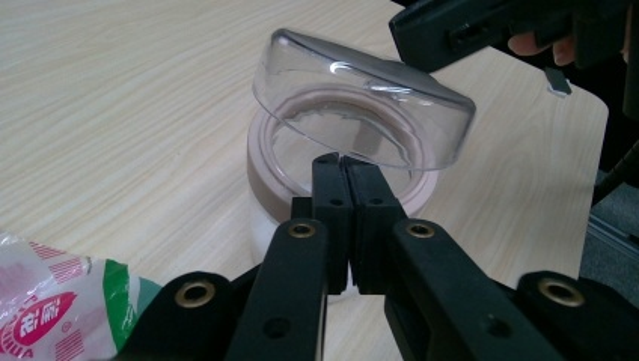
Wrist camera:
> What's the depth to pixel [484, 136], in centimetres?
29.8
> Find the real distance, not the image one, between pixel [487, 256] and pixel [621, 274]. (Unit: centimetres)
108.9
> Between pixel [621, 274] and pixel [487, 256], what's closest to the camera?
pixel [487, 256]
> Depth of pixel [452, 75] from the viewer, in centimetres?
35.1
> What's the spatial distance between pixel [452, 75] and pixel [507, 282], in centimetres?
22.9
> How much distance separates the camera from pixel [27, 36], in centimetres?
28.9
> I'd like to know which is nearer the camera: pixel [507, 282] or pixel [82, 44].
pixel [507, 282]
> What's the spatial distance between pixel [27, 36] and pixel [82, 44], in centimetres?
4.4
